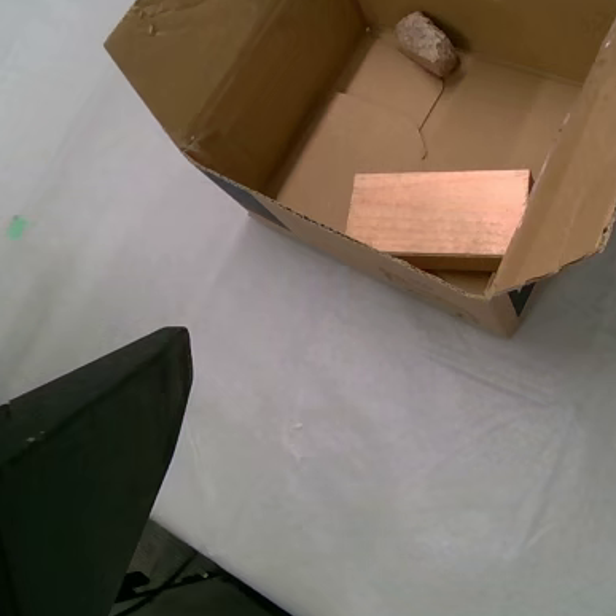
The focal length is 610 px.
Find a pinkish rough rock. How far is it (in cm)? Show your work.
Pixel: (422, 40)
Edges: (401, 20), (452, 70)
Apparent size = √((452 - 401)² + (70 - 20)²) = 71 px
Physical size ≈ 6.0 cm
Distance from the camera = focal length · physical size / apparent size = 610 · 6.0 / 71 = 51.5 cm
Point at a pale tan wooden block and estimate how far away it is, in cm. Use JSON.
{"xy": [440, 220], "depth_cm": 41.5}
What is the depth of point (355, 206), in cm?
44.4
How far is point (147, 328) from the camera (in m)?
0.51
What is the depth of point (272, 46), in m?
0.46
